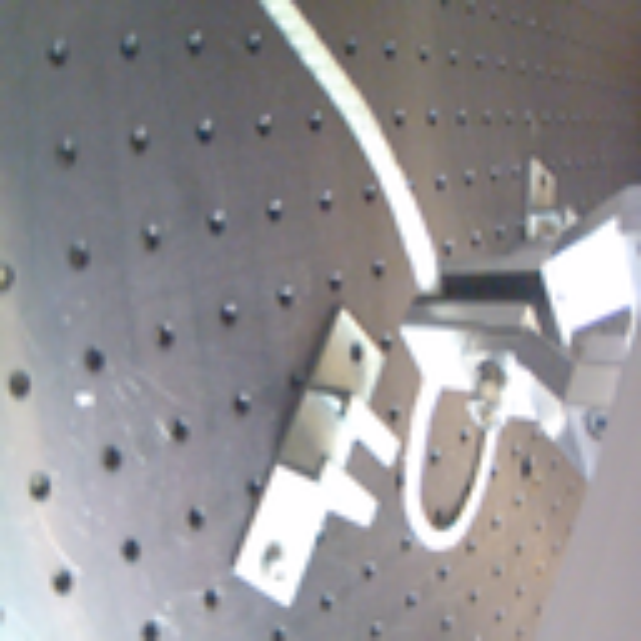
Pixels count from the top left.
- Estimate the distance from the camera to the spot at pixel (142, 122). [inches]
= 6.3
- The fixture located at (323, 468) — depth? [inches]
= 6.7
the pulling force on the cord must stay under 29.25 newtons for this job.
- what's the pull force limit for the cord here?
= the pull has to stay under 29.25 newtons.
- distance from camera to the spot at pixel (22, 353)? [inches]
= 5.4
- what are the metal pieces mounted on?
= a metal board full of holes
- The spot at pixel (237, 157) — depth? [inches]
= 7.1
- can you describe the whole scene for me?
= a grey metal surface with rows of round holes fills most of the view. shiny metal pieces sit on it, and a white cord runs down from the top to a metal part on the right, with a white loop hanging below. the picture is a bit blurry and some of the metal is very bright.
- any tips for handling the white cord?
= hold it gently and avoid yanking or kinking it.
